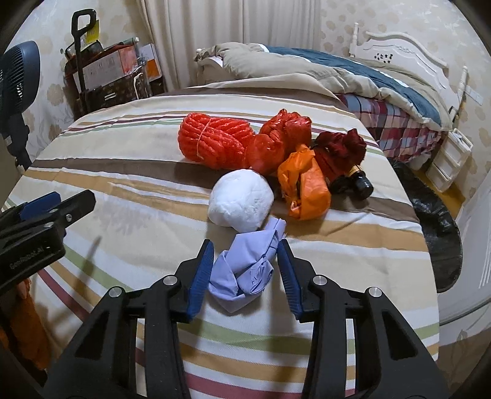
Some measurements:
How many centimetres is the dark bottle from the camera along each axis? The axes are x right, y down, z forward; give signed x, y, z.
10.7, -1.7, 15.9
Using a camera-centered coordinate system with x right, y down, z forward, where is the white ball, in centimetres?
-0.4, 0.5, 12.6
